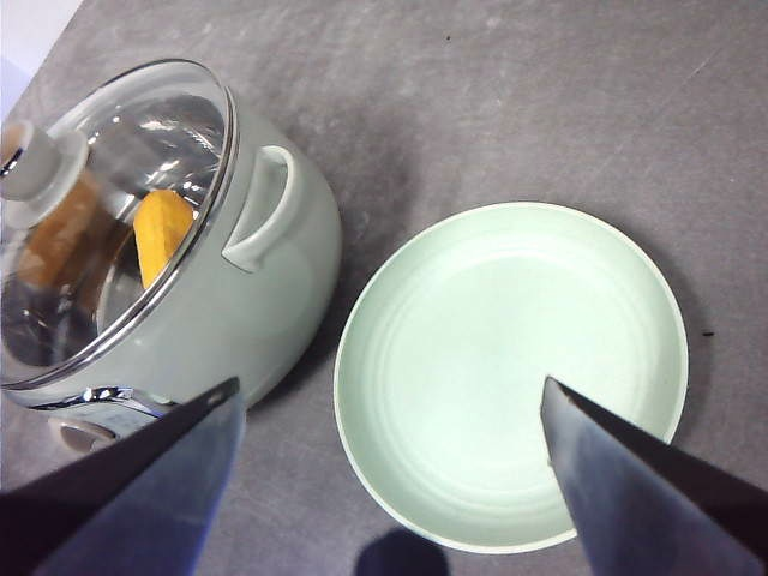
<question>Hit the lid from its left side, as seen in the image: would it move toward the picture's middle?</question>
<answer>yes</answer>
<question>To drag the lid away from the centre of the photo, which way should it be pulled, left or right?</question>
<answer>left</answer>
